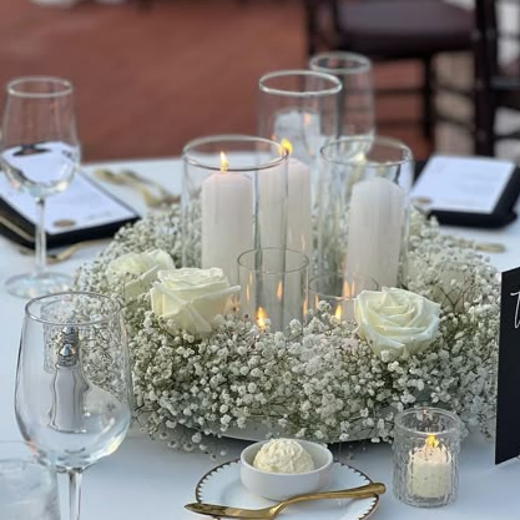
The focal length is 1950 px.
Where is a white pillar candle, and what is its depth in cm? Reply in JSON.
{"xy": [226, 221], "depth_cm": 213.9}
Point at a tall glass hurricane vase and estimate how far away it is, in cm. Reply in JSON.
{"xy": [301, 132], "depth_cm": 250.1}
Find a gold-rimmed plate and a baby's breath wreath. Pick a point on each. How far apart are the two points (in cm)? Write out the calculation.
Gold-rimmed plate: at (313, 510), depth ≈ 190.5 cm
Baby's breath wreath: at (308, 357), depth ≈ 199.2 cm
Gap in the image plane ≈ 14.5 cm
Depth gap = 199.2 - 190.5 = 8.7 cm
Total distance = sqrt(gap in the image plane^2 + depth gap^2) = sqrt(14.5^2 + 8.7^2) = 16.9 cm
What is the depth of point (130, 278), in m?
2.13
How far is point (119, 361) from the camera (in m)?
1.78
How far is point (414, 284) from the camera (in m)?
2.17
